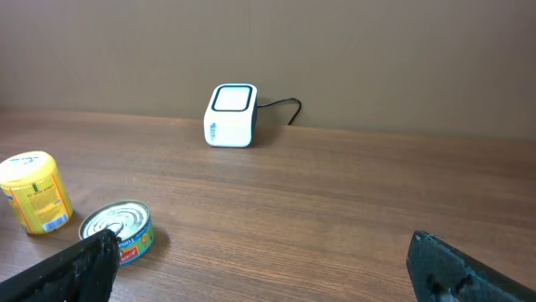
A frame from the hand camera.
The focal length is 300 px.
<question>What's the straight distance from the tin can at (122,217) over to the yellow can at (28,173)? [cm] No need to be exact.</question>
<answer>approx. 12 cm</answer>
<question>The length of the yellow can at (28,173) is what? [cm] No need to be exact.</question>
<answer>approx. 10 cm</answer>
<question>Give me the depth of the tin can at (122,217). [cm] No need to be exact.</question>
<answer>approx. 34 cm</answer>
